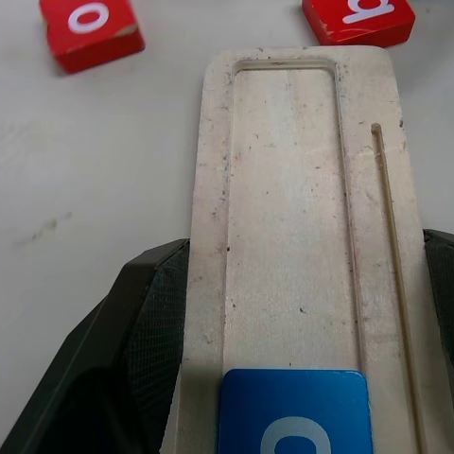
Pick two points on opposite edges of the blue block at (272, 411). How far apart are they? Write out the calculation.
Physical size ≈ 3.2 cm
Endpoints: (220, 411), (368, 411)
Size in pixels = 368 − 220 = 148 px
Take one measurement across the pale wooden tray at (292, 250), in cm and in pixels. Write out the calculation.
Physical size ≈ 6.2 cm
Endpoints: (191, 250), (423, 250)
Size in pixels = 423 − 191 = 232 px
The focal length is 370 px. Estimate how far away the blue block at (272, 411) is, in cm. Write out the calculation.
Depth = focal length × physical size ÷ size in pixels = 370 × 3.2 ÷ 148 = 8.0 cm
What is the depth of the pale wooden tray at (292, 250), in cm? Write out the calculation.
Depth = focal length × physical size ÷ size in pixels = 370 × 6.2 ÷ 232 = 9.9 cm
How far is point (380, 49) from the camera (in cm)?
12.4
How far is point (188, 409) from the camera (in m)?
0.085
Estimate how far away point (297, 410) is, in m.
0.081
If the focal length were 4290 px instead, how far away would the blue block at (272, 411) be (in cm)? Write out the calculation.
Depth = focal length × physical size ÷ size in pixels = 4290 × 3.2 ÷ 148 = 92.8 cm
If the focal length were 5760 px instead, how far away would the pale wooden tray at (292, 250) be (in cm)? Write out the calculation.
Depth = focal length × physical size ÷ size in pixels = 5760 × 6.2 ÷ 232 = 153.9 cm
